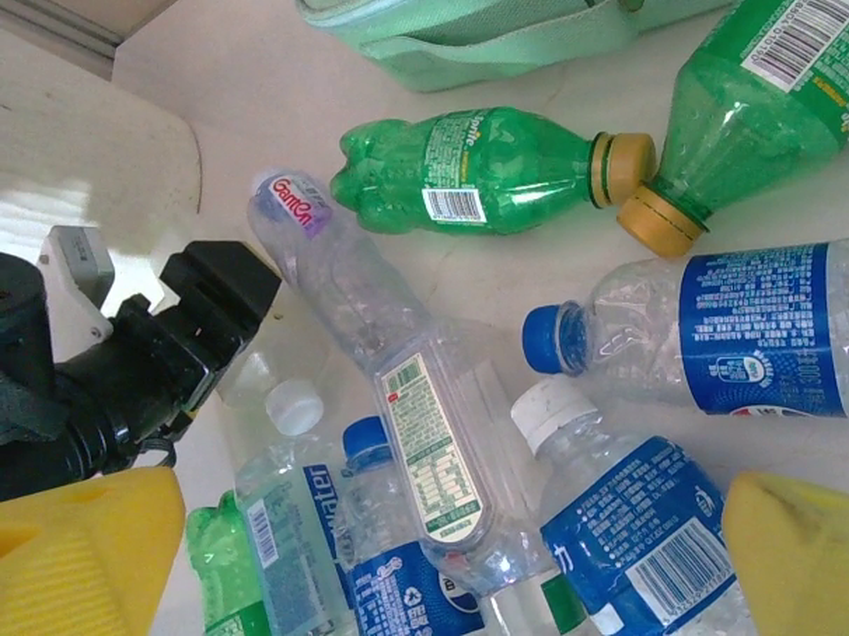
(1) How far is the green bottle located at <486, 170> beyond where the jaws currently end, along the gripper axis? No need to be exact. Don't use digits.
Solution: seventeen centimetres
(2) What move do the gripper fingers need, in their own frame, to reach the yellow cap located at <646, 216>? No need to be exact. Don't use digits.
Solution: seven centimetres right / one centimetre up / thirteen centimetres forward
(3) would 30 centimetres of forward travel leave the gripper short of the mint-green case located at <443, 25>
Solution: no
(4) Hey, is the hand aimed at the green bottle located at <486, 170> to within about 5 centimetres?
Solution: yes
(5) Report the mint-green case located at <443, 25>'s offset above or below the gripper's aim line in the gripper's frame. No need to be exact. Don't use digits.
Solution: seven centimetres up
